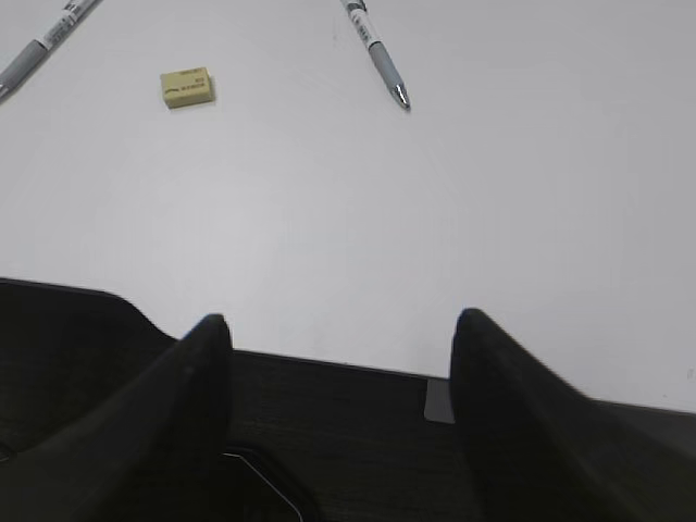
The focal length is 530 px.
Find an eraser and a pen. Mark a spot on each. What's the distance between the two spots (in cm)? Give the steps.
Eraser: at (185, 87), depth ≈ 36.6 cm
Pen: at (385, 65), depth ≈ 37.6 cm
Offset in the image plane ≈ 13.8 cm
Depth offset = 37.6 − 36.6 = 1.0 cm
Distance = √(offset in the image plane² + depth offset²) = √(13.8² + 1.0²) = 13.8 cm
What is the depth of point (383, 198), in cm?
35.1
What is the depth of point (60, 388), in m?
1.037
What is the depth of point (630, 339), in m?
0.320
